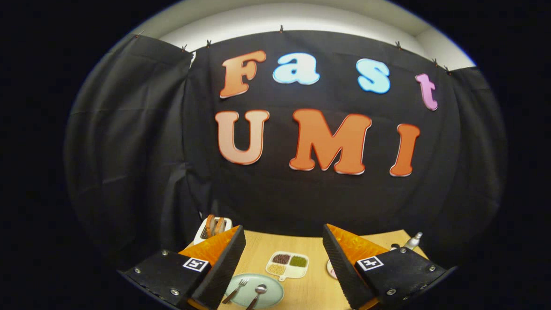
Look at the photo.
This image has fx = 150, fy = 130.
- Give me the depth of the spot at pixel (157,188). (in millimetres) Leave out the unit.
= 692
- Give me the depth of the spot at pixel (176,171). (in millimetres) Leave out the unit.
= 799
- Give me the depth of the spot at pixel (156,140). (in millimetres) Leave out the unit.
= 686
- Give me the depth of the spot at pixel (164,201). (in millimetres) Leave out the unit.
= 714
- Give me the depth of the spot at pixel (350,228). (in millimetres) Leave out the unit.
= 711
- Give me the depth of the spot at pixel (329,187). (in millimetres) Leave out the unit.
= 705
